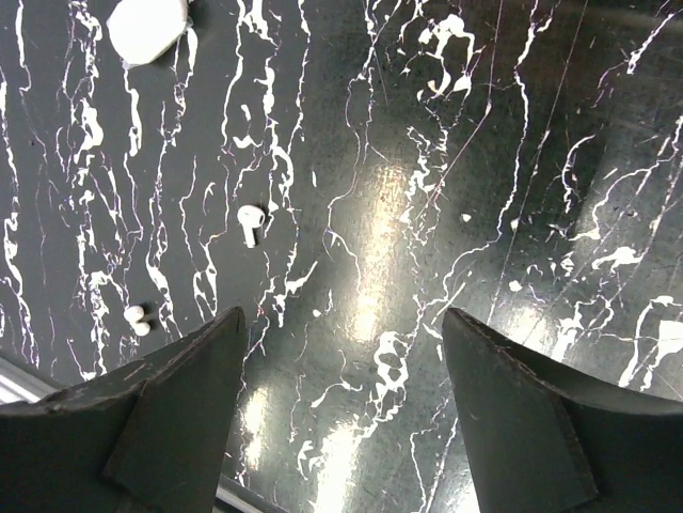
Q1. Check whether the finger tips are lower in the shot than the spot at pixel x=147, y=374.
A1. no

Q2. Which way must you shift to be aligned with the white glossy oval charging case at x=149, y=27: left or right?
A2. left

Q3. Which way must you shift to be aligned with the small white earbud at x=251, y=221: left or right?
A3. left

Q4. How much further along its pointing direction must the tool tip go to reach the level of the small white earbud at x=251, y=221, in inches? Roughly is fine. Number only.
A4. 5

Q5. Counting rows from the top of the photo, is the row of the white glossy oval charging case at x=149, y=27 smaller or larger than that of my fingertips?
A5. smaller

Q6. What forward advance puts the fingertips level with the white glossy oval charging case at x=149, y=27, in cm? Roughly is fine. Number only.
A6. 23

